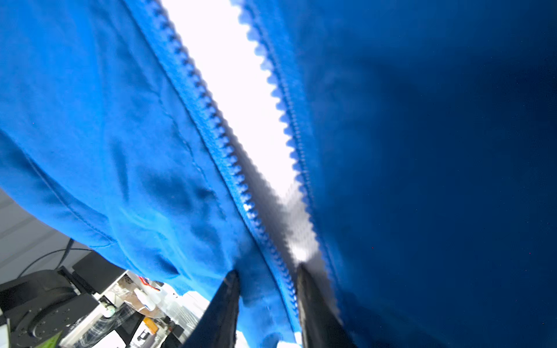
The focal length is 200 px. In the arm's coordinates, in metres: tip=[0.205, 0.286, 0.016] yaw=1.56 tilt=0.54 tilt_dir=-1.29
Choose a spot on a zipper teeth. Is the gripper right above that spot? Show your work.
Zipper teeth: pixel (215, 122)
Where the gripper would land: (272, 282)
Gap right in the picture: about -0.022 m
Gap up in the picture: about 0.072 m
Picture right, in the arm's axes = (cos(yaw), sin(yaw)) = (cos(1.56), sin(1.56)) = (0.011, 1.000)
Picture up, in the arm's axes = (-sin(yaw), cos(yaw)) = (-1.000, 0.011)
Move = gap right * picture right + gap up * picture up = -0.022 * (0.011, 1.000) + 0.072 * (-1.000, 0.011) = (-0.072, -0.021) m
Target = tip + move = (0.205, 0.286) + (-0.072, -0.021) = (0.133, 0.265) m
Length of the move = sqrt((-0.072)^2 + (-0.021)^2) = 0.075 m
Lined up (within 0.02 m)? 0.075 >= 0.02, so no
